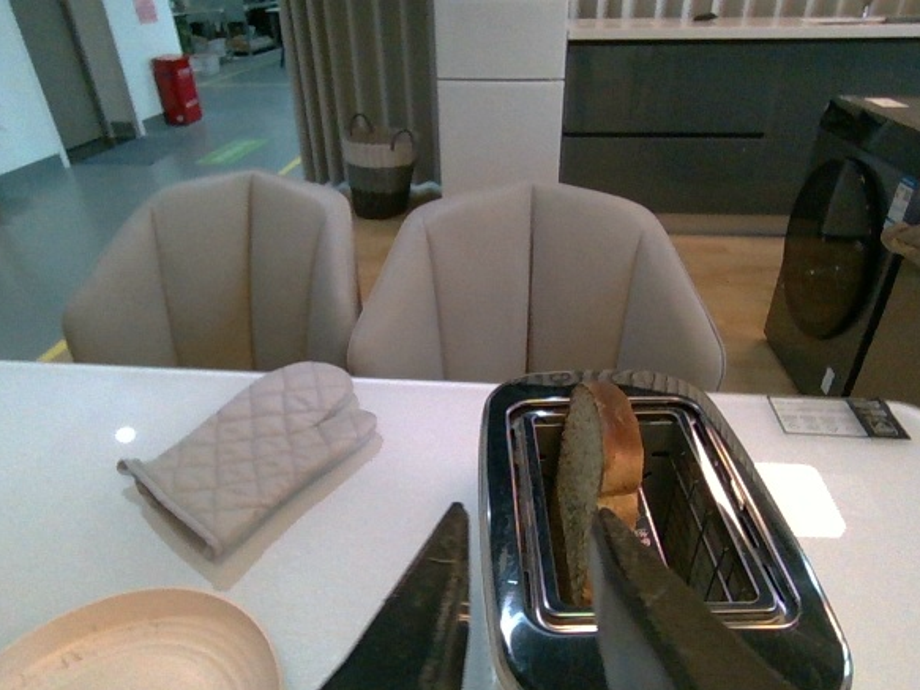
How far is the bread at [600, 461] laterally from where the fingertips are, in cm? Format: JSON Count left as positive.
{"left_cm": -4.9}

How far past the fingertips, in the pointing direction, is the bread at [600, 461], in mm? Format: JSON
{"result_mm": 161}

